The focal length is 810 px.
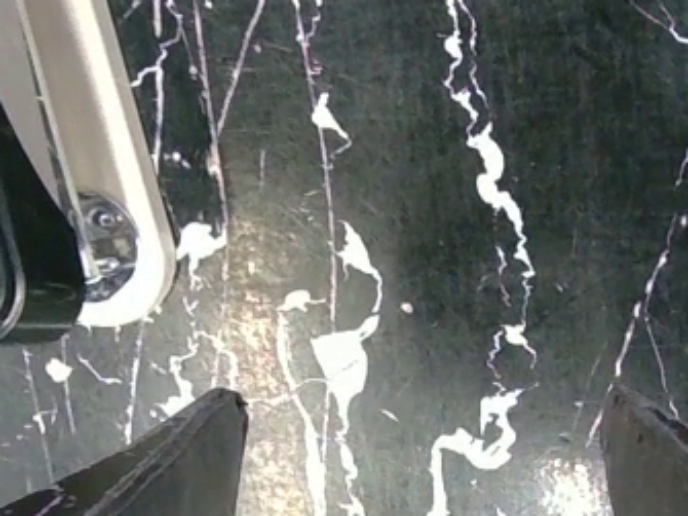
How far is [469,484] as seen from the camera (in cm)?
20.9

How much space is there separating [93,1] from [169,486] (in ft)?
0.45

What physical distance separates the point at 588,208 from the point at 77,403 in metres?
0.15

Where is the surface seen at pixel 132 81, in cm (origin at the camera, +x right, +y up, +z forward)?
(-5.2, 4.4, 21.1)

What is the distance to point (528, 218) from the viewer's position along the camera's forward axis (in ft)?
0.64

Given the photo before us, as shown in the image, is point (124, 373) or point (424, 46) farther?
point (124, 373)

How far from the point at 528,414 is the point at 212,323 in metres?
0.09

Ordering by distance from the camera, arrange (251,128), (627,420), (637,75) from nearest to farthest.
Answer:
1. (627,420)
2. (637,75)
3. (251,128)

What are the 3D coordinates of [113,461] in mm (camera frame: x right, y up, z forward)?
(-31, -27, 110)

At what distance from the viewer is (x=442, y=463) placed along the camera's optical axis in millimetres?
209

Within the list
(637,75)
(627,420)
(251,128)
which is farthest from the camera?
(251,128)

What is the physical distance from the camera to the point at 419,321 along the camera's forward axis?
204 millimetres

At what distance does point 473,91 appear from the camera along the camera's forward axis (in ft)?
0.63

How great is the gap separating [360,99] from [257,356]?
7.2 centimetres

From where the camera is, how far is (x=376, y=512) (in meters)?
0.22

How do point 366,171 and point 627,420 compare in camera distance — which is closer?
point 627,420

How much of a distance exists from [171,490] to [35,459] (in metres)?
0.15

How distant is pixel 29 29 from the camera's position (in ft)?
0.62

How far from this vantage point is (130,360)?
0.735ft

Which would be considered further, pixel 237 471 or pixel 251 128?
pixel 251 128

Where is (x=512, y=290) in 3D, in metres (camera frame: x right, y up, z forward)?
(0.042, -0.008, 0.198)

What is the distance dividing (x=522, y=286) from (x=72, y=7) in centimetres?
12.7

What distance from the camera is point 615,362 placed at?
0.20 metres
